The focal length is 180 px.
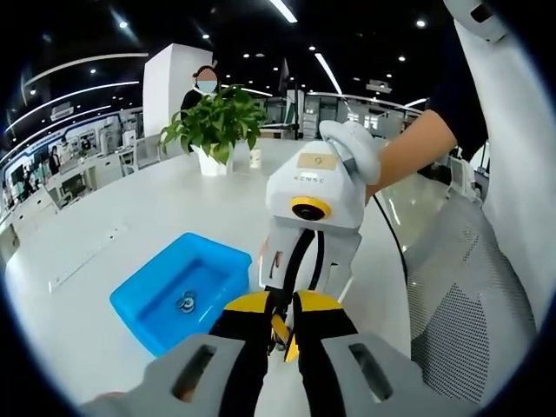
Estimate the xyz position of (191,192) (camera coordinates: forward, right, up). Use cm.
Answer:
(52.6, -28.2, 5.5)

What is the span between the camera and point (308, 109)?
5.151 m

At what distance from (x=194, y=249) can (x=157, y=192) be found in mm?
408

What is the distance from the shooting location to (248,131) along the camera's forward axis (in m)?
0.576

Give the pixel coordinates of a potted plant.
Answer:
(215, 130)

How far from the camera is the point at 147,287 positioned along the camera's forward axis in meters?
0.182

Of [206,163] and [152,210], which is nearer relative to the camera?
[152,210]

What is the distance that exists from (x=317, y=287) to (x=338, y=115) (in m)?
6.004

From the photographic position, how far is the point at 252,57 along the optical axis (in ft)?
10.156

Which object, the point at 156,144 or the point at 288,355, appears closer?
the point at 288,355

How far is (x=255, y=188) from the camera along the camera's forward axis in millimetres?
563

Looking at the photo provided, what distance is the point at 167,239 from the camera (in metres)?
0.316

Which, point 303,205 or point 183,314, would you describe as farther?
point 183,314

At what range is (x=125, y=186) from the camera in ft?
1.947

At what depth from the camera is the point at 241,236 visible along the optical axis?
0.343m

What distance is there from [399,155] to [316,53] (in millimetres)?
4131

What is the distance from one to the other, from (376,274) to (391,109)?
20.386 ft

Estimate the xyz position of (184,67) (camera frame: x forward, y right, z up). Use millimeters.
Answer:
(2104, -1668, 2452)
